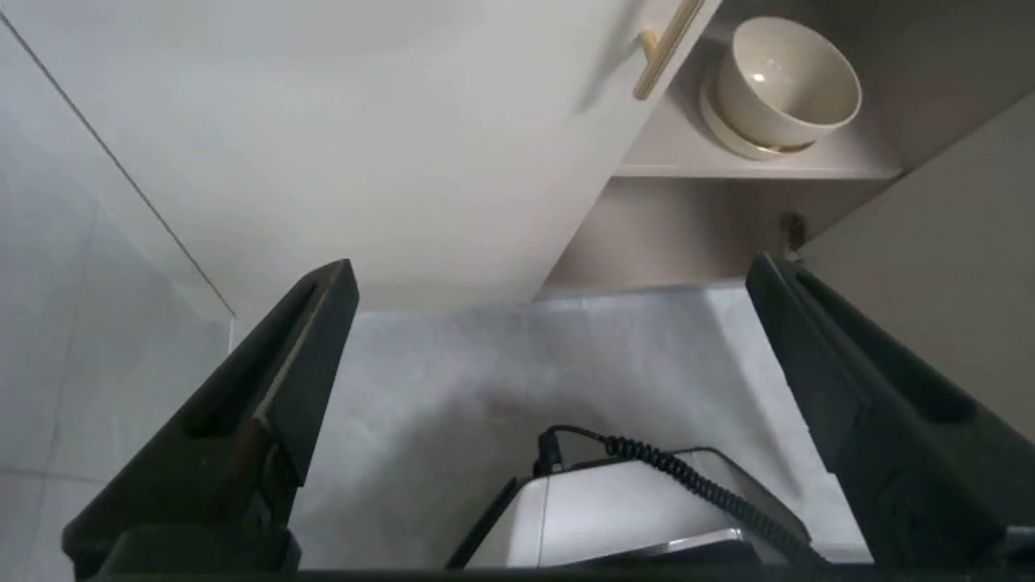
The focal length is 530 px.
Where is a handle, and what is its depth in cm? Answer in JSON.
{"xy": [659, 49], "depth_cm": 32.9}
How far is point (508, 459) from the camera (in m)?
0.783
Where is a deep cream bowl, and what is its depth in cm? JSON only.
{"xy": [788, 91], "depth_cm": 57.8}
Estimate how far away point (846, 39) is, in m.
0.657
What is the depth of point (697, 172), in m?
0.538
